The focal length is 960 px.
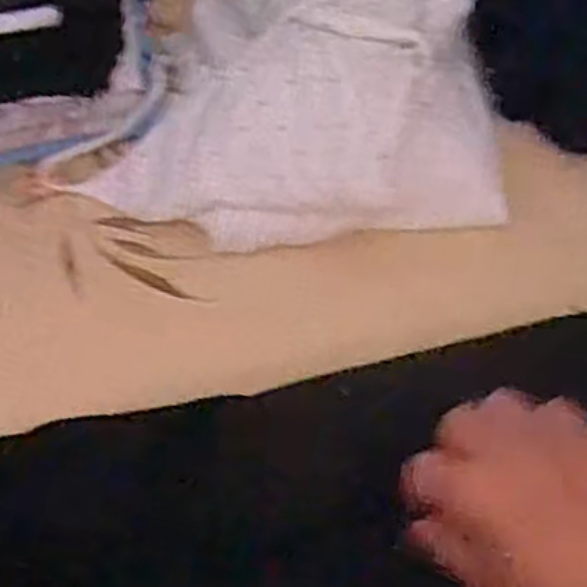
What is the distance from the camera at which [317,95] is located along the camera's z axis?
530 mm

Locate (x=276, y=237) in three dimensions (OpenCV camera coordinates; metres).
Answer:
(-0.009, -0.031, 0.540)

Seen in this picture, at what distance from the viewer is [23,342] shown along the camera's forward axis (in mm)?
523

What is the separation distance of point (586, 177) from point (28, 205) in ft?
1.120

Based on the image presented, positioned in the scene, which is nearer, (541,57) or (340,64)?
(340,64)

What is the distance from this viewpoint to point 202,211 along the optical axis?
0.550 m

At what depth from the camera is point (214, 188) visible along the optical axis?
0.547 metres

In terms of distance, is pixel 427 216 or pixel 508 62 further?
pixel 508 62

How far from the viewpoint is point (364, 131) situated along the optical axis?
1.748 ft

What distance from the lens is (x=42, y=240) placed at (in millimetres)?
571

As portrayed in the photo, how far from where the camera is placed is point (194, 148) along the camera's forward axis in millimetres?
558

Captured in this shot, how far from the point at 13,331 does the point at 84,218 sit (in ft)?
0.301

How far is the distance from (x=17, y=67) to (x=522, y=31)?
12.51 inches

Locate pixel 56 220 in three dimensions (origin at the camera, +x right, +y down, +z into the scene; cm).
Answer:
(-14.3, -4.4, 58.3)

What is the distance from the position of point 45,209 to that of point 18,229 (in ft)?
0.068

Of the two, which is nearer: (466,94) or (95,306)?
(95,306)

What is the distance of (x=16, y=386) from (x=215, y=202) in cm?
14.9

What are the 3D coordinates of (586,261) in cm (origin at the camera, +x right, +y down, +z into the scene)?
(17.0, -1.9, 55.2)

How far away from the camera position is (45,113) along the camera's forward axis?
23.14 inches

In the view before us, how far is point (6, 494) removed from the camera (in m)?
0.423

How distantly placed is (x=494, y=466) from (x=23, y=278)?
29.4 cm
